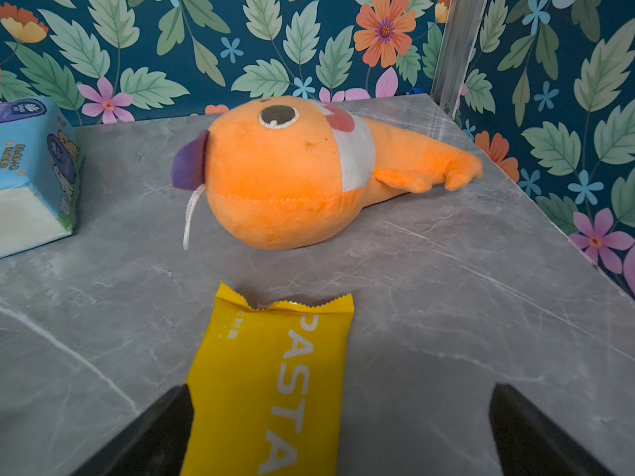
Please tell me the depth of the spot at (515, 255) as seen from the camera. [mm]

233 mm

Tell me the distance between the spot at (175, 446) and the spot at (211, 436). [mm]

61 mm

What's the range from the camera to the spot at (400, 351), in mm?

189 mm

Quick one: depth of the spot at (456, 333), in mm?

195 mm

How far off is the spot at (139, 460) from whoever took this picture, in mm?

76 mm

